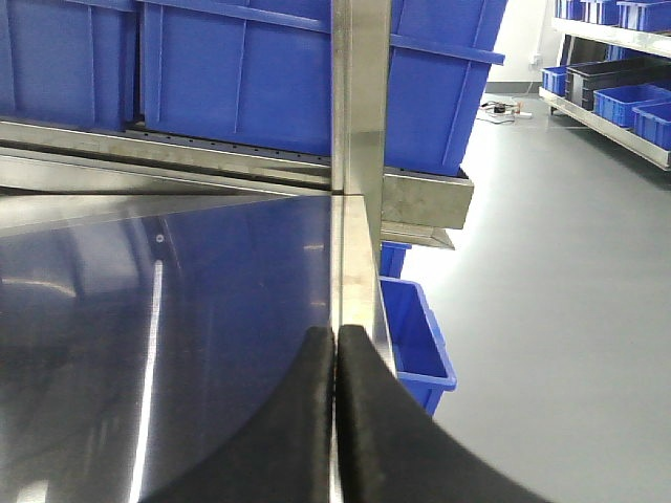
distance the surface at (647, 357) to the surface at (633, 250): 78.5 centimetres
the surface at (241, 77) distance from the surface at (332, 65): 15.2 centimetres
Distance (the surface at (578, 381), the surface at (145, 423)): 145.7 centimetres
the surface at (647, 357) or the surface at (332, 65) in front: the surface at (332, 65)
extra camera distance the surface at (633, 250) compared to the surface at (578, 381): 74.0 centimetres
